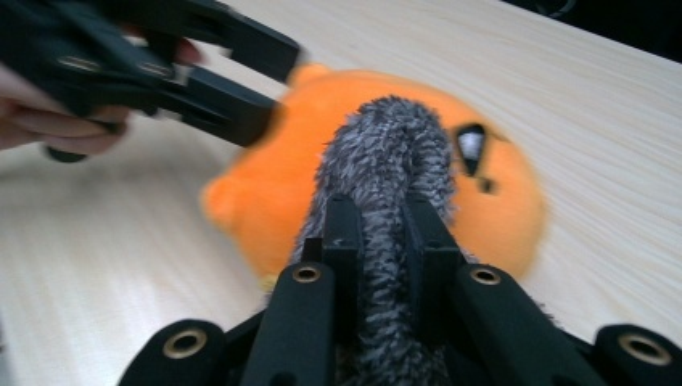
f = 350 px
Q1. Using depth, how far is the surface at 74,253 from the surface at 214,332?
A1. Around 0.197m

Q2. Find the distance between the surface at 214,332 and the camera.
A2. Around 0.058m

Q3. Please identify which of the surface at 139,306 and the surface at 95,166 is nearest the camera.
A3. The surface at 139,306

